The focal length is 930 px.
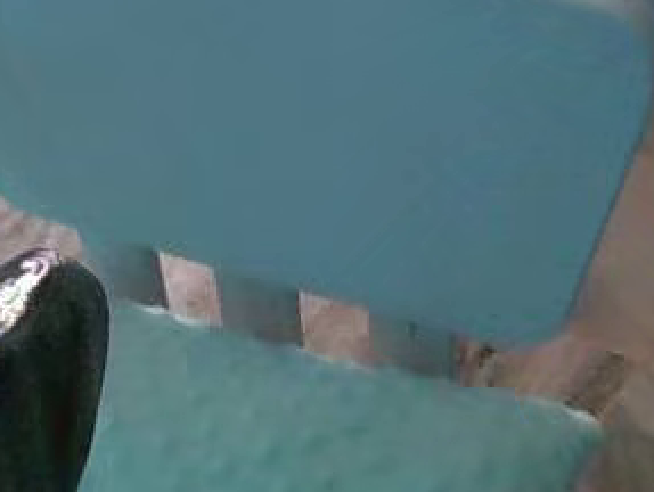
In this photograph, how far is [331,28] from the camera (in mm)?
367

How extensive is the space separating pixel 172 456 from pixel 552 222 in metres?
0.20

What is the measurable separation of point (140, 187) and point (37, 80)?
72mm

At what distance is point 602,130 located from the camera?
0.34 meters

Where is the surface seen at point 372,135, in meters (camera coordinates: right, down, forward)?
(0.019, -0.046, 0.392)

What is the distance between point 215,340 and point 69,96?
0.14m

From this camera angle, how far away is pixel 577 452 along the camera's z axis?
0.42 m

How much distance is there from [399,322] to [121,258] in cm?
16.9

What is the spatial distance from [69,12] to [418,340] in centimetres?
22.5

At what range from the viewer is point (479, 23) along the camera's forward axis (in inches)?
13.39

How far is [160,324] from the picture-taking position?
48.4 cm

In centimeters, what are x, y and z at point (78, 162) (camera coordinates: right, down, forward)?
(-12.9, -4.3, 48.6)

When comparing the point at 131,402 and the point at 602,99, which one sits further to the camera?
the point at 131,402

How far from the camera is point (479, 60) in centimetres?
34.9

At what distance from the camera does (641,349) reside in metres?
1.00

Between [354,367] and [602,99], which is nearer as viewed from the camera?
[602,99]

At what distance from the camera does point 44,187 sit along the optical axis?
515 mm

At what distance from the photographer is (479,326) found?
1.455ft

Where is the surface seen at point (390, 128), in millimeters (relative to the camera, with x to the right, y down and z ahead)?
(26, -48, 386)

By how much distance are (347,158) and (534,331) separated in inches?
4.68
